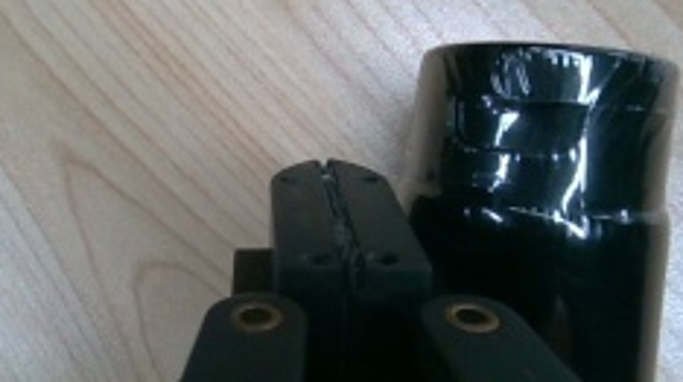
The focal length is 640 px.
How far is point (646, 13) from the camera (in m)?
0.121
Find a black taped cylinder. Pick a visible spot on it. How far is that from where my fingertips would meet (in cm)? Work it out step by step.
Where the fingertips would meet: at (320, 214), depth ≈ 11.2 cm
Black taped cylinder: at (535, 170), depth ≈ 8.4 cm
Ahead = object depth - fingertip depth = 8.4 - 11.2 = -2.8 cm
Right of the fingertips ≈ 2.6 cm
Down from the fingertips ≈ -0.7 cm
Total distance = √(ahead² + right² + down²) = √((-2.8)² + 2.6² + (-0.7)²) = 3.9 cm
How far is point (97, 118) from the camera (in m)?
0.136
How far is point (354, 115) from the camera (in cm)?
12.8
